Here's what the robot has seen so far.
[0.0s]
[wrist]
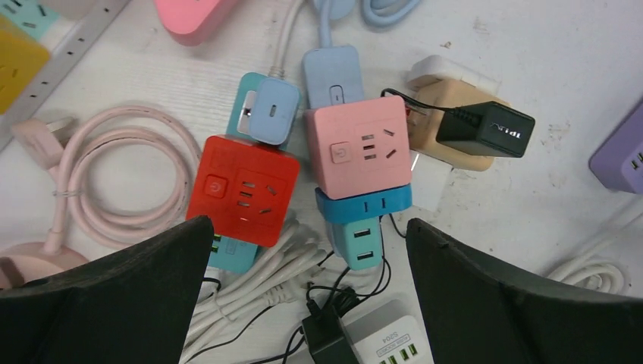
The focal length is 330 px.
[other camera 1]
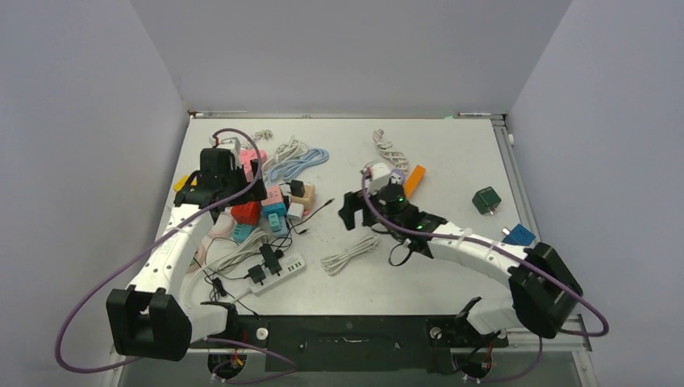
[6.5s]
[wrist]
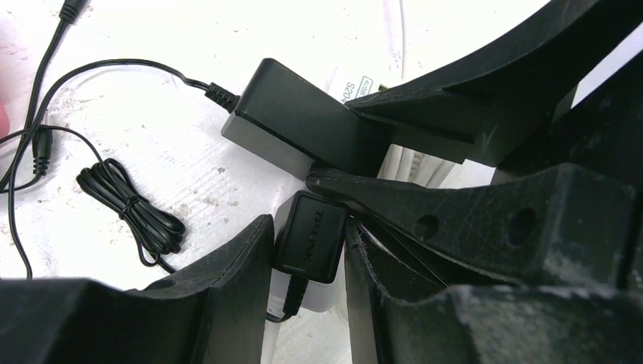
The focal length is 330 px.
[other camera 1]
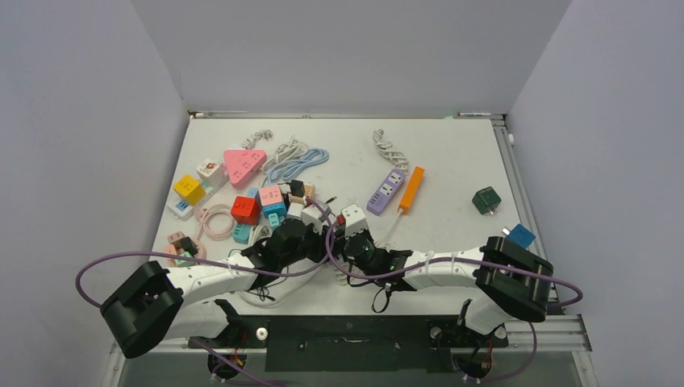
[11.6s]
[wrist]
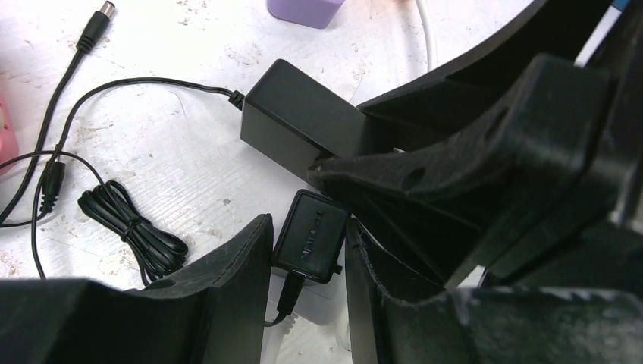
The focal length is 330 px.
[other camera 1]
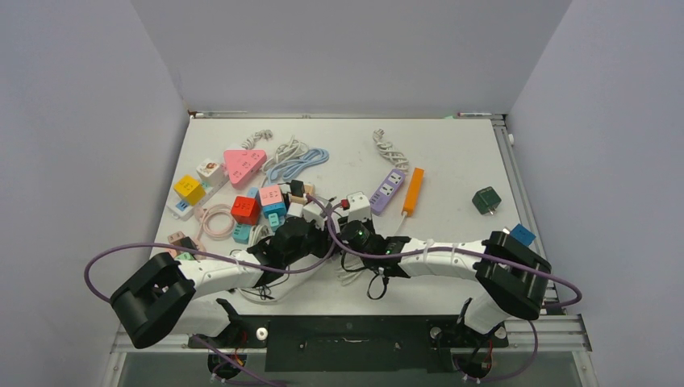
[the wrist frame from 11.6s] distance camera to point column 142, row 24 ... 20.8 centimeters
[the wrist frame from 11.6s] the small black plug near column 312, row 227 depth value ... 13.7 centimeters
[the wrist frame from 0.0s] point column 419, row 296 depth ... 12.9 centimeters
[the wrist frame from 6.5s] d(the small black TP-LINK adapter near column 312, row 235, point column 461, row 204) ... 6.8 centimeters
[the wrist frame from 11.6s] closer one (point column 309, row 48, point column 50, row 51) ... point column 50, row 51
